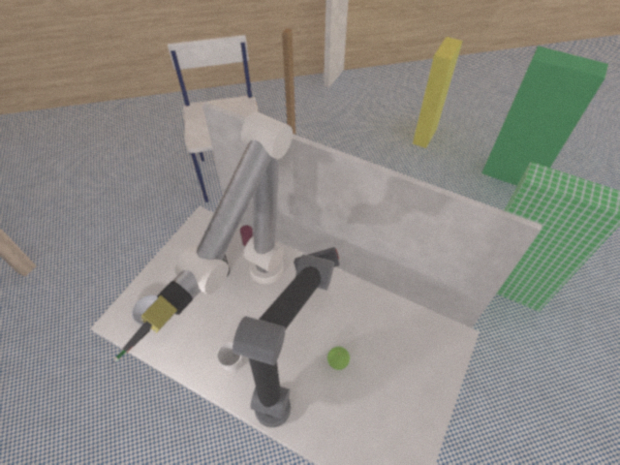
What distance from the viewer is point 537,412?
81.19 inches

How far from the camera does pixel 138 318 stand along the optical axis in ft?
4.675

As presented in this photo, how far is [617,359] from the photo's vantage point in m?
2.209

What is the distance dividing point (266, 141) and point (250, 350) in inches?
20.07

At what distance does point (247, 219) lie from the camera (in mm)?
1941

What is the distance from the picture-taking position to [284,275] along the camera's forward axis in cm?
153.5

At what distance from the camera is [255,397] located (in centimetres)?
115.9

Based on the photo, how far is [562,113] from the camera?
94.93 inches

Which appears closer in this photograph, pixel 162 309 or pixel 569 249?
pixel 162 309

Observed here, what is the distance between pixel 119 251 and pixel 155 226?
0.833 ft

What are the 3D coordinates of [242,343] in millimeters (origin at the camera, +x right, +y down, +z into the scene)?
(-133, 219, 870)

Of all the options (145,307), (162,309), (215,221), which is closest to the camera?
(162,309)

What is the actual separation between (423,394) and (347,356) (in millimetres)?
249

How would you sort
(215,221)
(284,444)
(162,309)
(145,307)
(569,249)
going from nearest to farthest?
(162,309), (215,221), (284,444), (145,307), (569,249)

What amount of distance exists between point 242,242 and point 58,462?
4.423 feet

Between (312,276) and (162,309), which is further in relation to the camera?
(312,276)

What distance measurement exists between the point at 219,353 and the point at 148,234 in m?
1.584

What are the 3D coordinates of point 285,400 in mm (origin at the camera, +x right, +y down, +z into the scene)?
(-65, 444, 1167)

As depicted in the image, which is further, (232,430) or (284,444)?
(232,430)

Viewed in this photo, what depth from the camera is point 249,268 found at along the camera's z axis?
4.964 ft

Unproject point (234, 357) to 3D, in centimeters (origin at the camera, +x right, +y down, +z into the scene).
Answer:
(-23.1, 38.6, 135.7)

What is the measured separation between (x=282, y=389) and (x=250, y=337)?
0.373m

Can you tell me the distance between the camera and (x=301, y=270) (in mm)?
1134
